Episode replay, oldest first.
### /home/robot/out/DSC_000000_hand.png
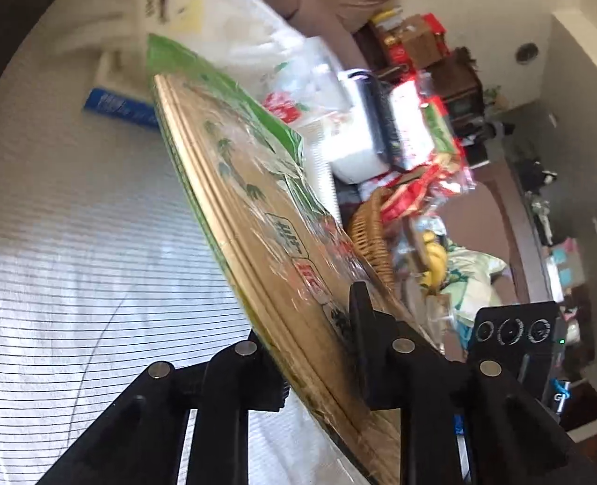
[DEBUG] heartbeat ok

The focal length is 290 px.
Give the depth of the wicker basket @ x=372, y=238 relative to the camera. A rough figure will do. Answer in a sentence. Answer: The wicker basket @ x=372, y=238 lies at roughly 39 cm from the camera.
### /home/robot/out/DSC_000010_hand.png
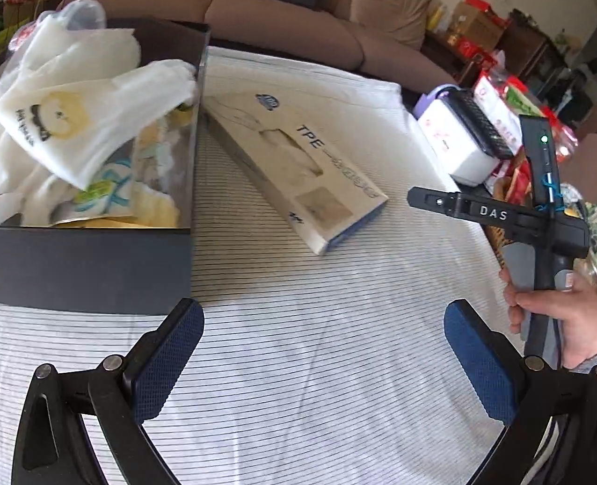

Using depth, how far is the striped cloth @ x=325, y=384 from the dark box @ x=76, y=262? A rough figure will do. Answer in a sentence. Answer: The distance of the striped cloth @ x=325, y=384 from the dark box @ x=76, y=262 is about 20 cm.
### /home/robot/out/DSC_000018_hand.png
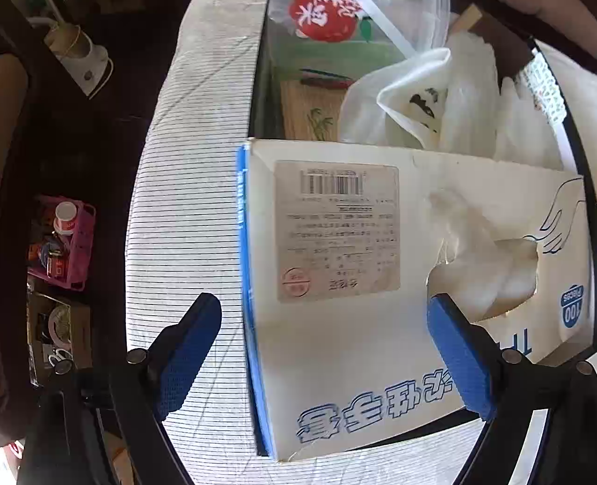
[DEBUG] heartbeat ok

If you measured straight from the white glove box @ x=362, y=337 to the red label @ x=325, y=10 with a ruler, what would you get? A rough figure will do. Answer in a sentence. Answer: Measured point to point, the white glove box @ x=362, y=337 and the red label @ x=325, y=10 are 18 cm apart.
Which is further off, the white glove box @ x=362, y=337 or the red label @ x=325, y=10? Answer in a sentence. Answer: Of the pair the white glove box @ x=362, y=337 and the red label @ x=325, y=10, the one farther out is the red label.
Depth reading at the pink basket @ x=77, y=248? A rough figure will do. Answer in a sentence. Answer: Looking through the camera, the pink basket @ x=77, y=248 is about 53 cm away.
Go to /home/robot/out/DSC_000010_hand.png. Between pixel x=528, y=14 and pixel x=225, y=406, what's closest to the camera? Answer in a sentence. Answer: Between pixel x=528, y=14 and pixel x=225, y=406, the one that comes first in depth is pixel x=225, y=406.
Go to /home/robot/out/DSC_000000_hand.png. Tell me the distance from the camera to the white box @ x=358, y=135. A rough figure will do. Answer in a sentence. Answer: The distance between the lens and the white box @ x=358, y=135 is 41 cm.
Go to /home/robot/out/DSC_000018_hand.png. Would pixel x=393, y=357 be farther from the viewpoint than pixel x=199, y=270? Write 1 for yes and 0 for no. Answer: 0
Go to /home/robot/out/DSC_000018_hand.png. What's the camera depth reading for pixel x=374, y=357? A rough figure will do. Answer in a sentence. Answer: From the lens, pixel x=374, y=357 is about 11 cm away.
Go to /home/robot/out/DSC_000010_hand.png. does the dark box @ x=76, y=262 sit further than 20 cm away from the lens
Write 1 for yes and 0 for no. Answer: 0
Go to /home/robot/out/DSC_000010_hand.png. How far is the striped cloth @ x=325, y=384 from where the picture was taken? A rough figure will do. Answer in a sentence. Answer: The z-distance from the camera to the striped cloth @ x=325, y=384 is 22 cm.
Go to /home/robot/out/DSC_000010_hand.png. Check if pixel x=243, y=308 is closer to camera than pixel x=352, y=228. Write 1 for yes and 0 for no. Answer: 1
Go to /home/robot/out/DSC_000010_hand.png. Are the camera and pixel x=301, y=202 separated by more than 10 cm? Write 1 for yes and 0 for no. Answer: 1
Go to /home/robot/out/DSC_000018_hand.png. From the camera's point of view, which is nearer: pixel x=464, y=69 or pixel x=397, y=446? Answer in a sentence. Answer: Between pixel x=464, y=69 and pixel x=397, y=446, the lens is nearest to pixel x=464, y=69.
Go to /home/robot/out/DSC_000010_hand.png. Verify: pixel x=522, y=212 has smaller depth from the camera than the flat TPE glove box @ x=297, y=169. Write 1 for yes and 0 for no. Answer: 1
